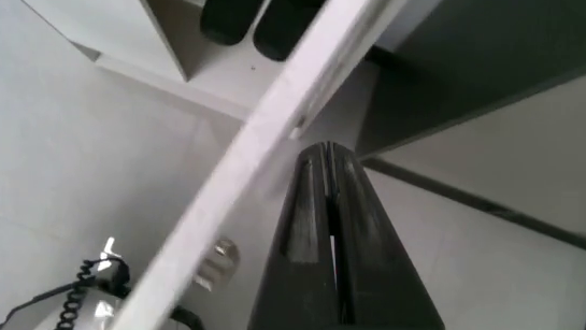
is the point at (216, 90) nearer to camera compared to the point at (434, 262)
Reply YES or NO. -> YES
Depth reading at the point at (4, 69), in cm? Round it. -> 95 centimeters
How far off is the point at (124, 63) from whoever took this picture, in cm? Round it. -> 93 centimeters
Can you tell me whether the point at (9, 200) or the point at (574, 295) is closer to the camera? -> the point at (9, 200)
